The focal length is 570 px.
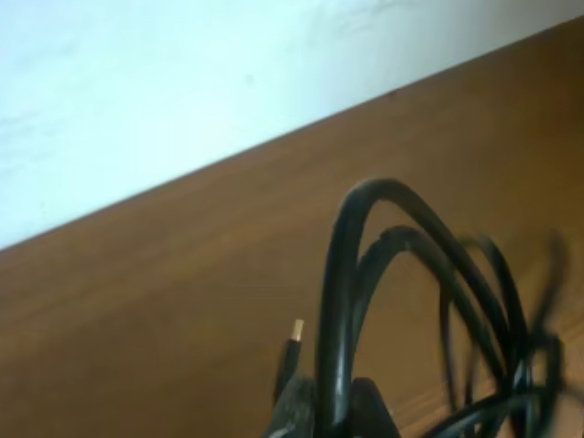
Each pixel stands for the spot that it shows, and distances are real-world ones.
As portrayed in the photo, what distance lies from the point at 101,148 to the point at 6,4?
0.176 metres

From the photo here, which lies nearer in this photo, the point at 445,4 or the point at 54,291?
the point at 54,291

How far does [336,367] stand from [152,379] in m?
0.477

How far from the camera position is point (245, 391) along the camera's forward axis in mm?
507

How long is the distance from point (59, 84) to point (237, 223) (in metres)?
0.229

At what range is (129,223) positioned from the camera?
0.665 meters

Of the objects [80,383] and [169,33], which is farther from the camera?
[169,33]

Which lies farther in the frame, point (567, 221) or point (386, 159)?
point (386, 159)

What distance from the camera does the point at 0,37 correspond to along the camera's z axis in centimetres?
52.1

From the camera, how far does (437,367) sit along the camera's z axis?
501 millimetres

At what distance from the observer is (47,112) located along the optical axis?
58.4cm

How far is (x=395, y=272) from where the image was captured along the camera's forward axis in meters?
0.579

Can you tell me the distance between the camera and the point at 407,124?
74.4cm

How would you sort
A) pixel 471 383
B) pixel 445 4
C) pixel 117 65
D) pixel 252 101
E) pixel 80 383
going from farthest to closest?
pixel 445 4
pixel 252 101
pixel 117 65
pixel 80 383
pixel 471 383

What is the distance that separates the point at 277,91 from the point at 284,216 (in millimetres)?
165

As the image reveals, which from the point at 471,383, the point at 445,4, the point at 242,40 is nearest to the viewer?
the point at 471,383

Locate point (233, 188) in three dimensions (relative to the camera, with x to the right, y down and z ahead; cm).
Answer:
(-6.8, -3.7, 68.8)

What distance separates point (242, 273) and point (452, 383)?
0.788ft

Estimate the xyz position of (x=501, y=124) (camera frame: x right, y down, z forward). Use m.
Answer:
(0.279, -0.126, 0.726)

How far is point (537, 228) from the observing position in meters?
0.598

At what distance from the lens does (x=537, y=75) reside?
2.604 ft

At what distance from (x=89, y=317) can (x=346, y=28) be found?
0.441 meters

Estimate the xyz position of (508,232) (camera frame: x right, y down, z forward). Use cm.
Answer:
(23.8, 1.4, 60.1)
